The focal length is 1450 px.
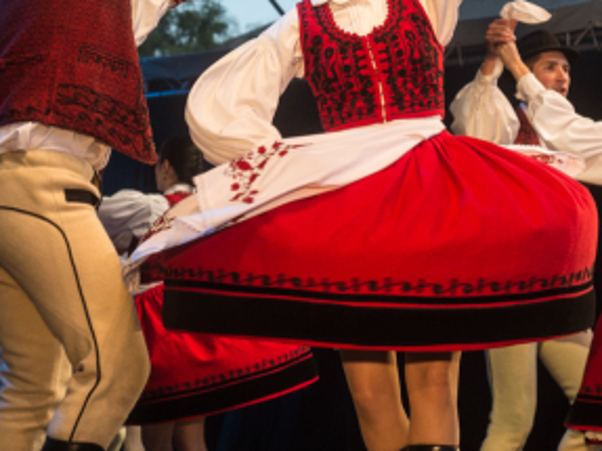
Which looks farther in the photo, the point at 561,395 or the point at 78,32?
the point at 561,395

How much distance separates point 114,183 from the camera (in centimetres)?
1012

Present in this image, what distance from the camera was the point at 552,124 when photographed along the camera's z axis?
4214 millimetres

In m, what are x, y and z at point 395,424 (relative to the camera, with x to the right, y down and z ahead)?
(0.19, 0.40, 2.92)

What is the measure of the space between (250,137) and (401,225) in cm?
41

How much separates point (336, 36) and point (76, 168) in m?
0.61

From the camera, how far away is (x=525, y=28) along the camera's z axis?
836 cm

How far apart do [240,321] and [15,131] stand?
55 centimetres

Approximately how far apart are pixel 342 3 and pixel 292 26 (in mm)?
118

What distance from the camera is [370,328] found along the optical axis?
2.65 metres

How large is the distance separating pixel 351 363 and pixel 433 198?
404mm

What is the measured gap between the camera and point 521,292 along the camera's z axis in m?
2.70

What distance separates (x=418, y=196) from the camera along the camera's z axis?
269cm

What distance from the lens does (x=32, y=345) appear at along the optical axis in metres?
2.83

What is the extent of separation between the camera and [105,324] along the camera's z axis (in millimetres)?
2691

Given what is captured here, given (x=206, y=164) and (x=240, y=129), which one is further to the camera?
(x=206, y=164)

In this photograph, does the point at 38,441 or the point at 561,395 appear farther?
the point at 561,395

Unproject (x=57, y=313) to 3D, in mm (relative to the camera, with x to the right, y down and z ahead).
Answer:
(-449, 162, 2687)

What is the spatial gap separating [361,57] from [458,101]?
1.68 metres

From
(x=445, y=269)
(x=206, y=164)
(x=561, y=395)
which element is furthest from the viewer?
(x=561, y=395)

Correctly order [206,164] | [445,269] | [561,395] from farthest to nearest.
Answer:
[561,395], [206,164], [445,269]

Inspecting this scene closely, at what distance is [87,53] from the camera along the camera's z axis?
272 cm

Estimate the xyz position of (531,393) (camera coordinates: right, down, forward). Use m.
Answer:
(0.74, 0.54, 4.72)
